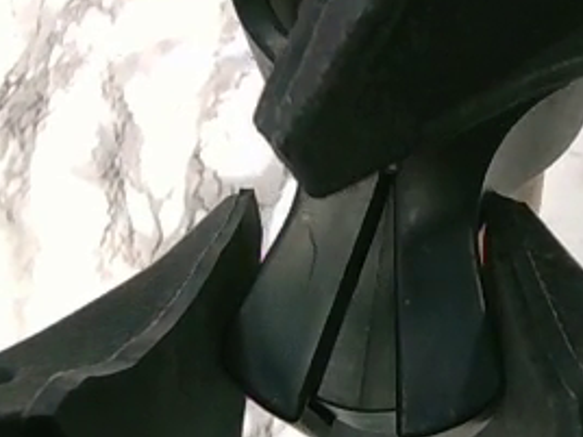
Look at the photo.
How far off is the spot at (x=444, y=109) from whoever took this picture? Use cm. 9.0
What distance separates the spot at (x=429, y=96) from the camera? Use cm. 8.8
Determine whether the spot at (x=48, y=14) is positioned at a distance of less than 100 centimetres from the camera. yep
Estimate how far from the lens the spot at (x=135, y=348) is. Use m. 0.089
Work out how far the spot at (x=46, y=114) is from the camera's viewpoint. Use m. 0.491
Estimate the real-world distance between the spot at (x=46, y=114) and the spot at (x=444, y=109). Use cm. 43.0
